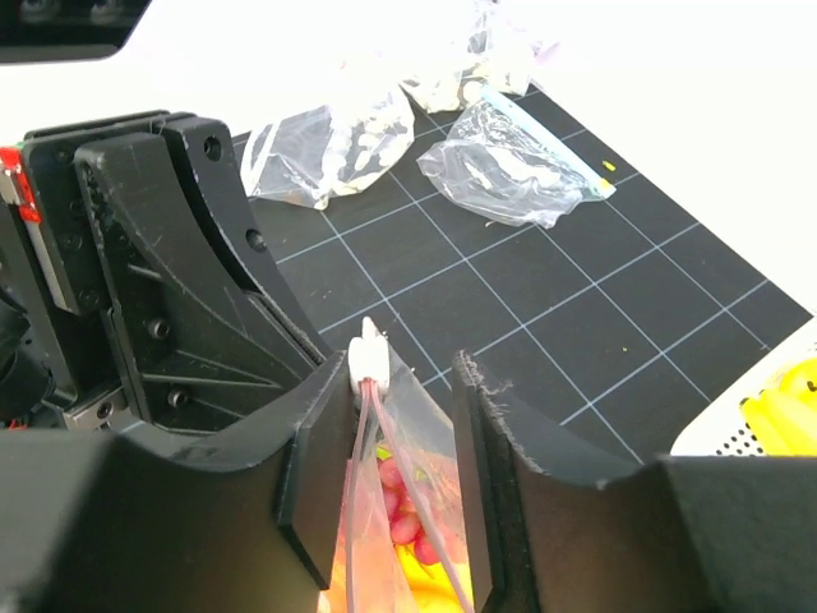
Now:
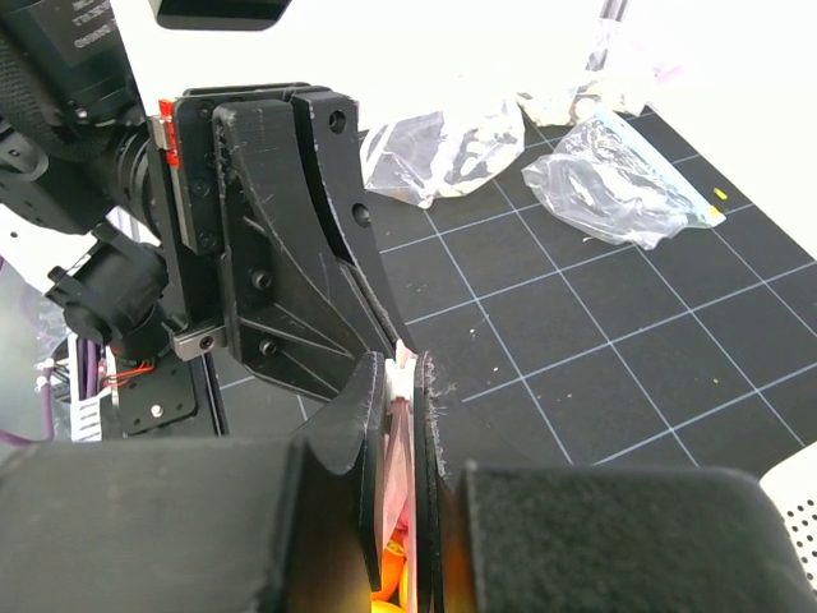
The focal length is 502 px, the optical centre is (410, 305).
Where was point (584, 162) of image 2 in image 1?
[477, 146]
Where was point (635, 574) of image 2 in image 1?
on the gripper
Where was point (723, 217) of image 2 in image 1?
[613, 188]
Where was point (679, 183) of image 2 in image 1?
[570, 159]
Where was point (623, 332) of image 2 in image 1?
[534, 313]
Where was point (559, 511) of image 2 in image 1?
on the gripper
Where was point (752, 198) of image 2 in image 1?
[637, 167]
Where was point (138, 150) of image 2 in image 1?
out of view
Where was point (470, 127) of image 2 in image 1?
[359, 119]
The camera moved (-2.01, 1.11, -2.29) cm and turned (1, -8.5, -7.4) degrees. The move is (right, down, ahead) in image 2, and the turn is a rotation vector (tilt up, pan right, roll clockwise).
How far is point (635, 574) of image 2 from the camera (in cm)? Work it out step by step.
Same point in image 1: it moves with the camera, so can't triangulate
Depth ≈ 2.9 cm
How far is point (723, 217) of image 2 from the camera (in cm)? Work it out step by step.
Same point in image 1: (613, 188)
Lens distortion: small
Without the rotation = (613, 188) rotated by (-1, 8.5, 7.4) degrees = (719, 223)
Disparity in y = 223 − 217 = 6 px, too small to triangulate
Depth ≈ 61.9 cm
